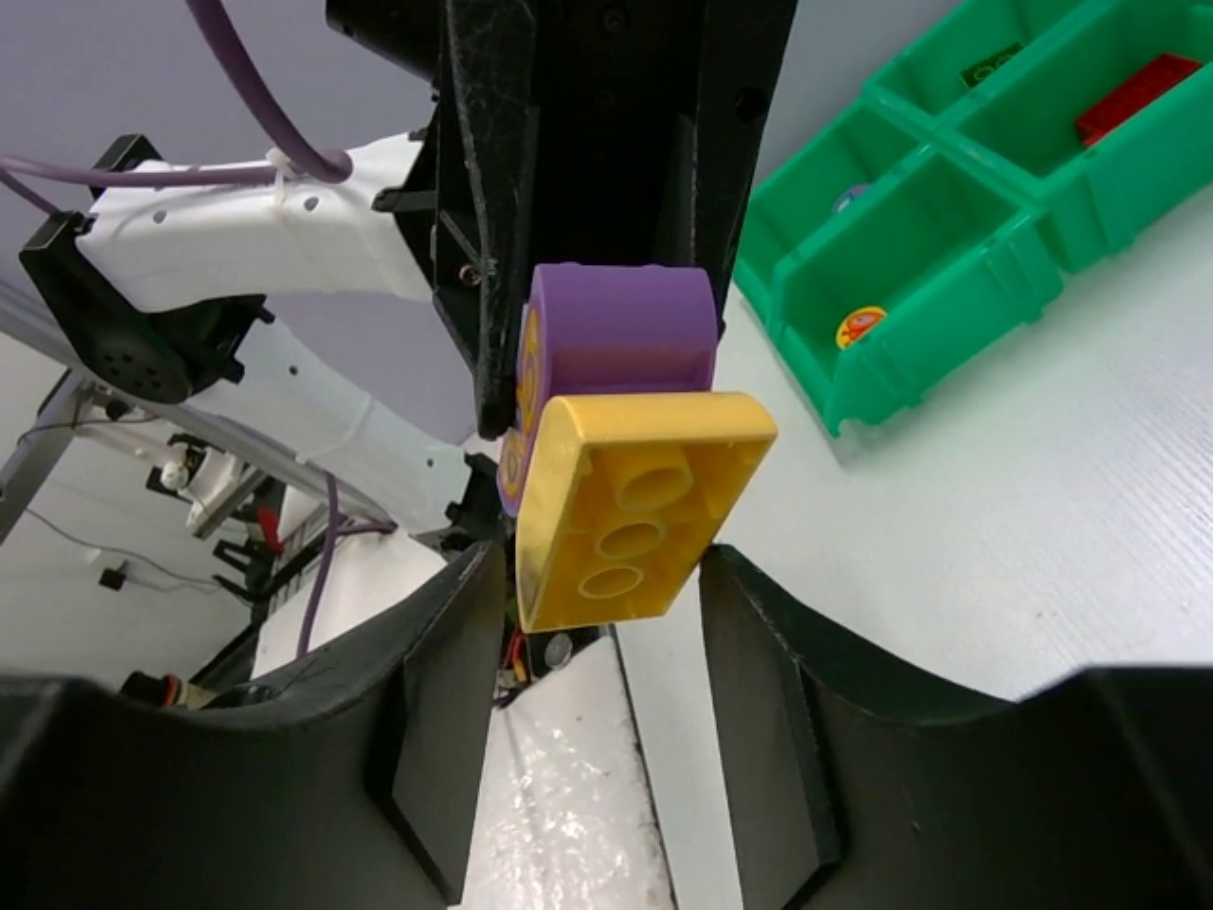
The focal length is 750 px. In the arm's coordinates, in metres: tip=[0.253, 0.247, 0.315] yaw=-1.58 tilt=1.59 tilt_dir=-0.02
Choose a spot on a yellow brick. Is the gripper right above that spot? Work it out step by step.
Yellow brick: pixel (635, 503)
Where the gripper would land: (1063, 868)
Error right in the image: about 0.025 m (measured in the arm's xy plane; from this camera angle, the point appears left of the landing spot)
Error up in the image: about -0.011 m (measured in the arm's xy plane; from this camera angle, the point appears above the landing spot)
Image right, in the arm's axes = (cos(yaw), sin(yaw)) = (cos(-1.58), sin(-1.58)) = (-0.009, -1.000)
Image up, in the arm's axes = (-sin(yaw), cos(yaw)) = (1.000, -0.009)
Move = error right * image right + error up * image up = 0.025 * (-0.009, -1.000) + (-0.011) * (1.000, -0.009) = (-0.011, -0.025) m
Goal = tip + move = (0.253, 0.247) + (-0.011, -0.025) = (0.242, 0.222) m
Length of the move = sqrt((-0.011)^2 + (-0.025)^2) = 0.027 m
Lined up (within 0.02 m)? 0.027 >= 0.02, so no
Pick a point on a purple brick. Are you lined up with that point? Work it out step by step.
Purple brick: pixel (622, 327)
Where the gripper would land: (1063, 868)
Error right in the image: about 0.032 m (measured in the arm's xy plane; from this camera angle, the point appears left of the landing spot)
Error up in the image: about 0.016 m
Image right, in the arm's axes = (cos(yaw), sin(yaw)) = (cos(-1.58), sin(-1.58)) = (-0.009, -1.000)
Image up, in the arm's axes = (-sin(yaw), cos(yaw)) = (1.000, -0.009)
Move = error right * image right + error up * image up = 0.032 * (-0.009, -1.000) + 0.016 * (1.000, -0.009) = (0.016, -0.032) m
Goal = tip + move = (0.253, 0.247) + (0.016, -0.032) = (0.269, 0.215) m
Length of the move = sqrt(0.016^2 + (-0.032)^2) = 0.036 m
Lined up (within 0.02 m)? 0.036 >= 0.02, so no
